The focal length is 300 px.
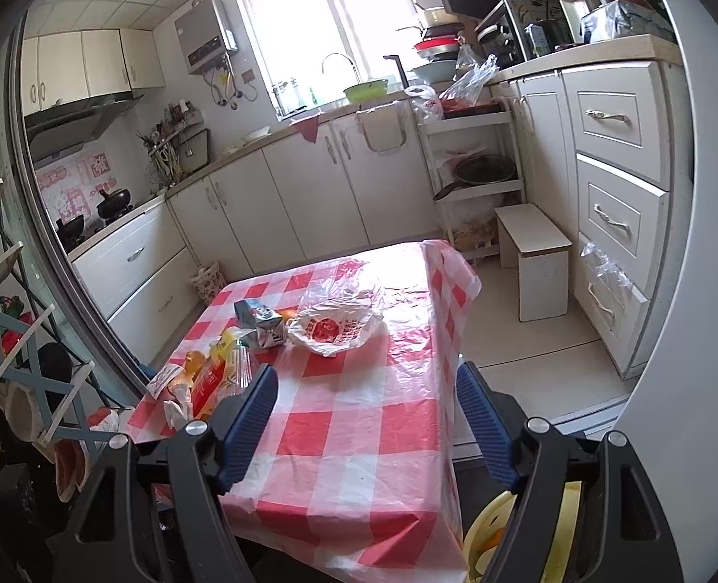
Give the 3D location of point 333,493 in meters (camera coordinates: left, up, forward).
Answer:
(0.023, -0.172, 0.208)

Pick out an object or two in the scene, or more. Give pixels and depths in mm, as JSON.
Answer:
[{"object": "white stool", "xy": [536, 255], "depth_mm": 719}, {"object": "shelf rack", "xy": [487, 188], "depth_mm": 1014}, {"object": "small carton", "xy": [264, 327], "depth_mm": 401}]

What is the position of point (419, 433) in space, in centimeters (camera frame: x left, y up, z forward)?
(-5.3, -12.6, 23.8)

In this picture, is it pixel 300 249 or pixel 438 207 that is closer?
pixel 438 207

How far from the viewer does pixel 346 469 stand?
8.96 inches

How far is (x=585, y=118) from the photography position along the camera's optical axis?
0.42 metres

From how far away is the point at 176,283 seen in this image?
149.6 cm

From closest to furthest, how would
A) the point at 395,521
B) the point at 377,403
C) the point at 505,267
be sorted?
the point at 395,521 → the point at 377,403 → the point at 505,267

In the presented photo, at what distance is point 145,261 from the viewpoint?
129.5 centimetres

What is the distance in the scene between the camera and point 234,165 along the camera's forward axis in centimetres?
133.5

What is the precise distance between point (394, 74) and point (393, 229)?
965 millimetres

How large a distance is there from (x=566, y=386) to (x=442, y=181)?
2.910 feet

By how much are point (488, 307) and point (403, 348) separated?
740mm

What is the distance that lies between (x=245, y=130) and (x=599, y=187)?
1.99m

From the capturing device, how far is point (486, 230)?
113.0 cm

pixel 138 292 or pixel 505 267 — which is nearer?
pixel 505 267

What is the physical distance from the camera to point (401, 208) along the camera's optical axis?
4.442 ft

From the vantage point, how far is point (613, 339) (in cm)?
51.2
